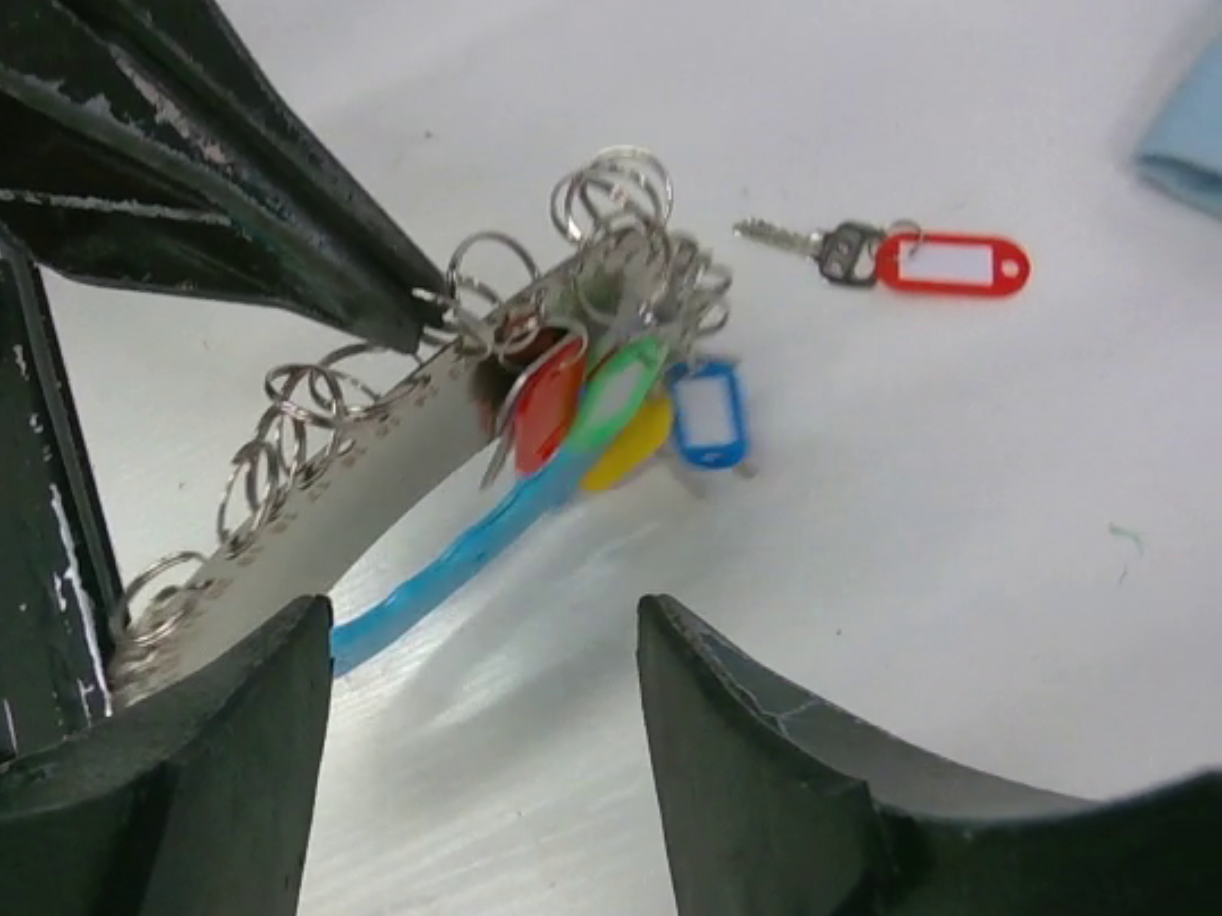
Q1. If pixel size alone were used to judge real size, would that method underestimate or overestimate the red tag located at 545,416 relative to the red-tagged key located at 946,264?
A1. Overestimate.

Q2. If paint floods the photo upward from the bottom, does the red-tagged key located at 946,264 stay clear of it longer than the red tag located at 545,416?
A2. Yes.

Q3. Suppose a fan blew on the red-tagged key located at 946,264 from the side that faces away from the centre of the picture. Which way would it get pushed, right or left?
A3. Left.

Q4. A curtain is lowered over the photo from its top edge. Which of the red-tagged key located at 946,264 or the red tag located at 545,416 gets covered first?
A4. The red-tagged key.

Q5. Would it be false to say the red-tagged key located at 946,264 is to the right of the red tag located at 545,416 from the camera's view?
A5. No.

